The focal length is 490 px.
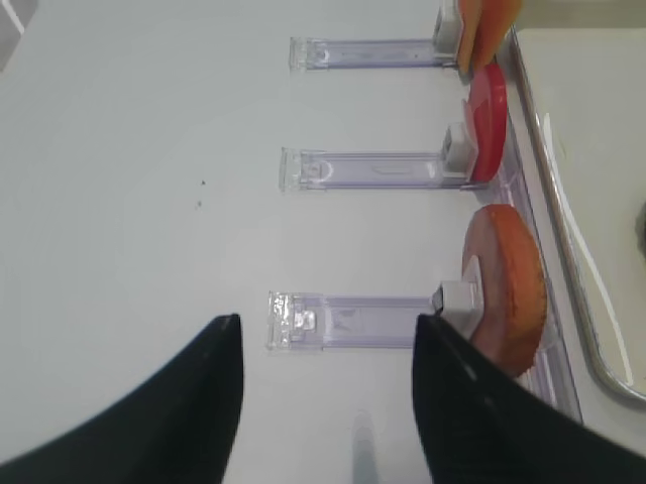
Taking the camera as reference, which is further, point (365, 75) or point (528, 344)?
point (365, 75)

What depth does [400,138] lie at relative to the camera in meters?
0.411

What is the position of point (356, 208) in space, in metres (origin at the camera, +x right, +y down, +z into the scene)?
(0.025, -0.009, 0.376)

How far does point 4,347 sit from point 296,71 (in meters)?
0.318

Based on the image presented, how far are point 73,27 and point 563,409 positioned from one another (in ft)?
1.797

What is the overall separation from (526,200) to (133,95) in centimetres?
34.7

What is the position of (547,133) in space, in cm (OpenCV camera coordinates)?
(18.1, -7.0, 40.3)

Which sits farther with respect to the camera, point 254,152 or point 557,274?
point 254,152

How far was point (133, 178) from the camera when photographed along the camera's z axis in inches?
15.75

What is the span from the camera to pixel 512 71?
17.30 inches

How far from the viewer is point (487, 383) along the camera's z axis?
85 millimetres

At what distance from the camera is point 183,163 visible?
0.406 m

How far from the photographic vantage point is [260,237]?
0.366 meters

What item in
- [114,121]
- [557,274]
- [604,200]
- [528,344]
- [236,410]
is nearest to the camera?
[236,410]

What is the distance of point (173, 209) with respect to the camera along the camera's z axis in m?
0.382

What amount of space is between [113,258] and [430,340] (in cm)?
31.3

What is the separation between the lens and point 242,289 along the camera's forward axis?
343 millimetres
